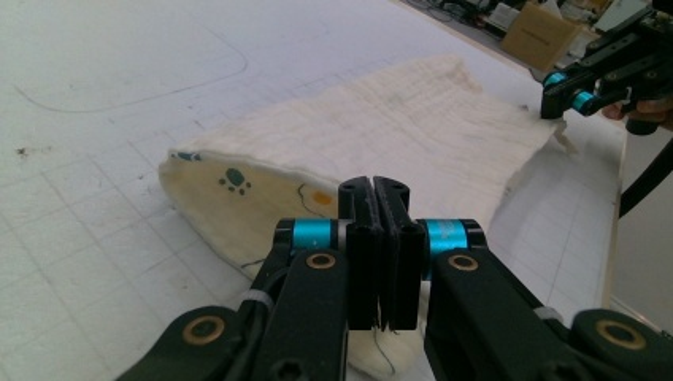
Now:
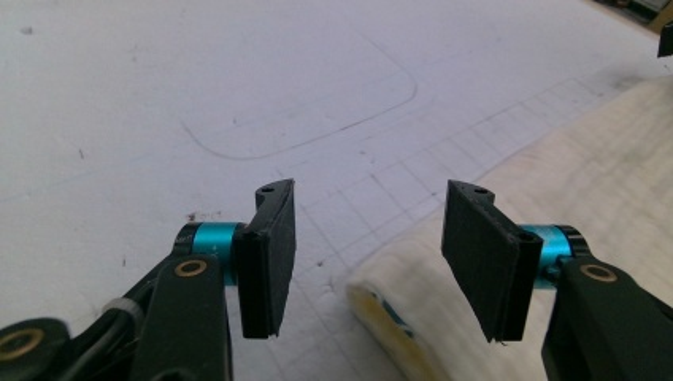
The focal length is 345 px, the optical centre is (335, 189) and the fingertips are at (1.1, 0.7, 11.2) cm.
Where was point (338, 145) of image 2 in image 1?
[169, 102]
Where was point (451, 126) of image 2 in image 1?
[272, 89]
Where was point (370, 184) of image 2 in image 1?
[193, 127]
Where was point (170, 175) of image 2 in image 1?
[0, 123]
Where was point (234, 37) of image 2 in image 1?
[75, 25]
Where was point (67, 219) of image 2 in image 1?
out of view
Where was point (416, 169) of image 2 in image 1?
[236, 117]
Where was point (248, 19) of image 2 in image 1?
[91, 12]
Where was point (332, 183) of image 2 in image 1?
[159, 127]
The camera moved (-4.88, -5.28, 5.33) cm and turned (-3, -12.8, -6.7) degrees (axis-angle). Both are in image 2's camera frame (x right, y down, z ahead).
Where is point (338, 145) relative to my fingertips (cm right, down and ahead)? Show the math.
Match in image 1: (169, 102)
Lens distortion: small
With the camera's turn undone = (169, 102) rotated by (3, 12.8, 6.7) degrees = (265, 76)
Disparity in x = 265 − 338 = -73 px
Pixels from centre = 265 − 335 = -70 px
Depth = (focal length × move right − pixels from centre × move ahead) / disparity = (345 × (-4.88) − (-70) × 5.33) / (-73) = (-1683.6 − (-373.1)) / (-73) = -1310.5 / (-73) = 18.0 cm
Right of the camera = (x − centre x) × depth / focal length = (338 − 335) × 18.0 / 345 = 0.2 cm
Down from the camera = (y − centre y) × depth / focal length = (145 − 189) × 18.0 / 345 = -2.3 cm
Offset = (right, down, depth) − fingertips = (0.2, -2.3, 18.0) − (1.1, 0.7, 11.2) = (-0.9, -3.0, 6.8) cm
Between the fingers? no
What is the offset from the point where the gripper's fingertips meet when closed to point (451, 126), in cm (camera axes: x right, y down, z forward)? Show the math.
Match in image 1: (272, 89)
Lens distortion: small
With the camera's turn undone = (272, 89) rotated by (3, 12.8, 6.7) degrees = (362, 68)
Disparity in x = 362 − 451 = -89 px
Pixels from centre = 362 − 335 = 27 px
Depth = (focal length × move right − pixels from centre × move ahead) / disparity = (345 × (-4.88) − 27 × 5.33) / (-89) = (-1683.6 − 143.91) / (-89) = -1827.51 / (-89) = 20.5 cm
Right of the camera = (x − centre x) × depth / focal length = (451 − 335) × 20.5 / 345 = 6.9 cm
Down from the camera = (y − centre y) × depth / focal length = (126 − 189) × 20.5 / 345 = -3.7 cm
Offset = (right, down, depth) − fingertips = (6.9, -3.7, 20.5) − (1.1, 0.7, 11.2) = (5.8, -4.4, 9.3) cm
Between the fingers? no
